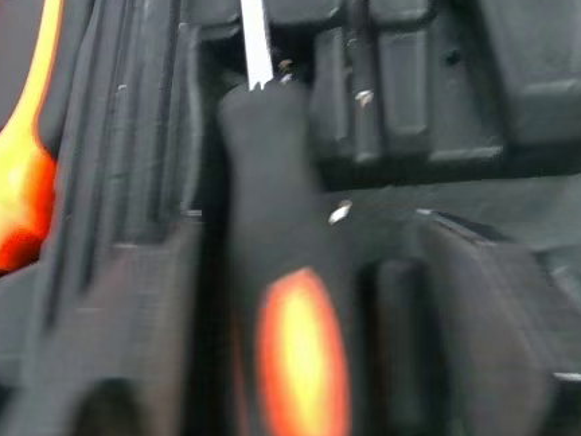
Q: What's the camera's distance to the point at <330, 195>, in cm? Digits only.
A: 11.3
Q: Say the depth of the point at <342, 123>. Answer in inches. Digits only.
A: 4.3
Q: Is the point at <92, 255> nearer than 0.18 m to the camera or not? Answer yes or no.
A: Yes
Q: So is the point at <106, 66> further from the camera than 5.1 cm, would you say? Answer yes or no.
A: Yes
